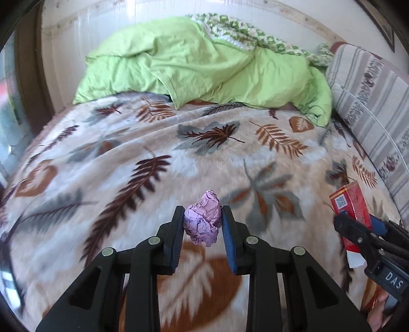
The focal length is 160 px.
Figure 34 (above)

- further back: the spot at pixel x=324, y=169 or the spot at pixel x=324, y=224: The spot at pixel x=324, y=169.
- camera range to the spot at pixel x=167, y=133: 0.319 m.
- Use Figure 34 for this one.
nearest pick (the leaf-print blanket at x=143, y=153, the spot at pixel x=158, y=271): The spot at pixel x=158, y=271.
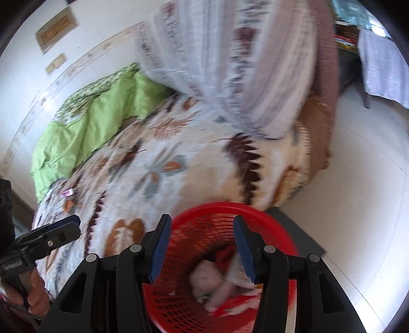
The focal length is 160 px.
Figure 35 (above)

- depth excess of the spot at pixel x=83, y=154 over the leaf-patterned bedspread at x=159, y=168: 0.309 m.
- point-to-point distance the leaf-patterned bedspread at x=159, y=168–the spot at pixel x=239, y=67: 0.264 m.
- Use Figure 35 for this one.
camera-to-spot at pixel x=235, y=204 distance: 0.212 m.
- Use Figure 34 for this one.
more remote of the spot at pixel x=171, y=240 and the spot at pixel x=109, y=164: The spot at pixel x=109, y=164.
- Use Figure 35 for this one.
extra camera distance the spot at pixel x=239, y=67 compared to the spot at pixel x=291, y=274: 0.106 m.
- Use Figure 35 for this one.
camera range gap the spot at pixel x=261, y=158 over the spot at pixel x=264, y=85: 0.101 m.
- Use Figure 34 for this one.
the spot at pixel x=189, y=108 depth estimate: 0.429 m.
